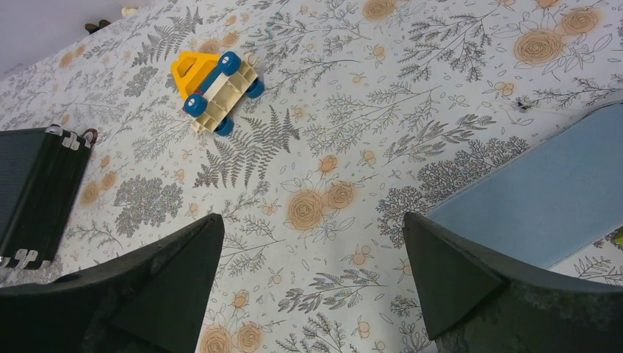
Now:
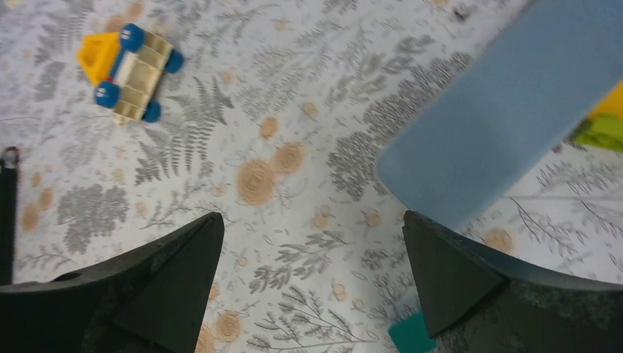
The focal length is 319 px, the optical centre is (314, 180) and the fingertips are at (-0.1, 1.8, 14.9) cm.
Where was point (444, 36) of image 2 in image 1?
[504, 120]
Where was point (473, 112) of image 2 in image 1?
[523, 193]
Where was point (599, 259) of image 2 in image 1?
out of view
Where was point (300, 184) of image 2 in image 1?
[346, 221]
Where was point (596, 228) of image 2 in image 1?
out of view
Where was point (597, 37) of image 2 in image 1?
out of view
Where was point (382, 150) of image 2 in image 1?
[430, 207]
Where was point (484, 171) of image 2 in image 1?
[525, 248]
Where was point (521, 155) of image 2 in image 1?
[563, 242]
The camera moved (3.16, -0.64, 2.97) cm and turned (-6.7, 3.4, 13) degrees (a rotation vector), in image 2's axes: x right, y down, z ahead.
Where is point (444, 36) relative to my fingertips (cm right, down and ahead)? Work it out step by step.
In image 1: (504, 120)
Lens distortion: small, but the parallax is too slight for a reliable depth
Depth ≈ 26.6 cm
Right of the camera = (x − centre x) × depth / focal length = (444 − 314) × 26.6 / 319 = 10.8 cm
Down from the camera = (y − centre y) × depth / focal length = (36 − 180) × 26.6 / 319 = -12.0 cm
From the fingertips = (right, down, depth) − fingertips = (10.8, -12.0, 26.6) − (-0.1, 1.8, 14.9) = (10.9, -13.8, 11.7) cm
Between the fingers? no
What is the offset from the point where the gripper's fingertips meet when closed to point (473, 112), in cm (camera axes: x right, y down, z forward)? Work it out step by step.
In image 1: (523, 193)
Lens distortion: small, but the parallax is too slight for a reliable depth
Depth ≈ 23.4 cm
Right of the camera = (x − centre x) × depth / focal length = (473 − 314) × 23.4 / 319 = 11.7 cm
Down from the camera = (y − centre y) × depth / focal length = (112 − 180) × 23.4 / 319 = -5.0 cm
From the fingertips = (right, down, depth) − fingertips = (11.7, -5.0, 23.4) − (-0.1, 1.8, 14.9) = (11.8, -6.8, 8.5) cm
Between the fingers? no
